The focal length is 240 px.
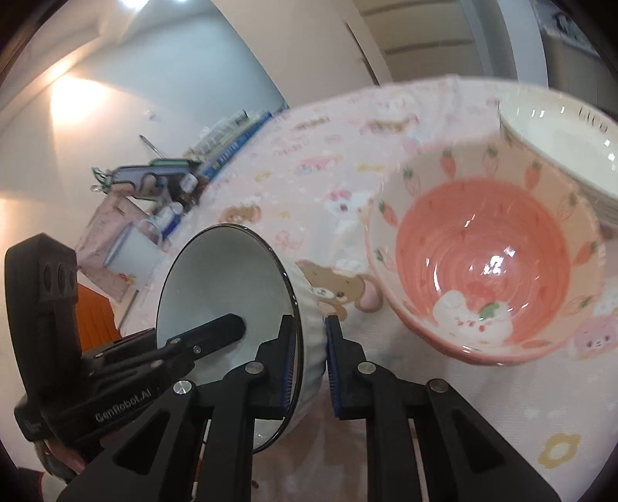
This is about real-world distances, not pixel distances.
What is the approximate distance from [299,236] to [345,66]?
1.59 m

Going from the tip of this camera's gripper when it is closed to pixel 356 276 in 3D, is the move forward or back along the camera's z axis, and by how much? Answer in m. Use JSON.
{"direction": "forward", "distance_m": 0.053}

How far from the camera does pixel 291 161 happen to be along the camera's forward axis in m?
0.36

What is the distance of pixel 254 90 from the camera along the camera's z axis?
2.65m

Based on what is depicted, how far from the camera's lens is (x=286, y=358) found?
8.1 cm

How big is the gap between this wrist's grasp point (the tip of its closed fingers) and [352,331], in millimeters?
43

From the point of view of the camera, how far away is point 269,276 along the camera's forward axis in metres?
0.14

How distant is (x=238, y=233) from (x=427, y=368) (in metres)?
0.14

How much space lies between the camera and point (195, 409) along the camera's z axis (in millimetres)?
58

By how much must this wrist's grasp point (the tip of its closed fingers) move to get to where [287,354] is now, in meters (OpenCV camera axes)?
(-0.009, -0.002, -0.046)

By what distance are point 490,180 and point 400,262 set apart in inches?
3.26

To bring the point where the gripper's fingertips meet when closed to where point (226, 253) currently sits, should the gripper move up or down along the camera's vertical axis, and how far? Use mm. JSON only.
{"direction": "up", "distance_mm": 41}

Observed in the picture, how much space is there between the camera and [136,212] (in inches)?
16.70

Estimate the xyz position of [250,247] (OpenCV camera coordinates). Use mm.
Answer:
(-34, -8, 137)

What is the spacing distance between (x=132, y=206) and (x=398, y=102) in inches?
23.44

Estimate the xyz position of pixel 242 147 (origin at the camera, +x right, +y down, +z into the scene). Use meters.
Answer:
(-0.171, -0.292, 0.545)

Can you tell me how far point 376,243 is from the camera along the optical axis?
109 mm

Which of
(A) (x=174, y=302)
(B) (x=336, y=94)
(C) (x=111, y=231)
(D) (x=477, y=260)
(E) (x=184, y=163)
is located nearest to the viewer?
(D) (x=477, y=260)

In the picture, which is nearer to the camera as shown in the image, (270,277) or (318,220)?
(270,277)

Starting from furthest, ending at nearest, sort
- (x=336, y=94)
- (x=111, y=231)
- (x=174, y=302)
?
1. (x=336, y=94)
2. (x=111, y=231)
3. (x=174, y=302)

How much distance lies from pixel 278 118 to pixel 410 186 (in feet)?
2.00

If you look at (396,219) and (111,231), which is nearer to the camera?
(396,219)

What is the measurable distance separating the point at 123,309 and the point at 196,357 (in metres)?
0.42

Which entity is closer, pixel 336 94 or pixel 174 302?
pixel 174 302

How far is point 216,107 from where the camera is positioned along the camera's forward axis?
2.28 metres

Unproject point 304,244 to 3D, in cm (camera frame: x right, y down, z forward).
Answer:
(-0.4, -1.6, 23.0)

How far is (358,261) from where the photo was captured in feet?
0.62
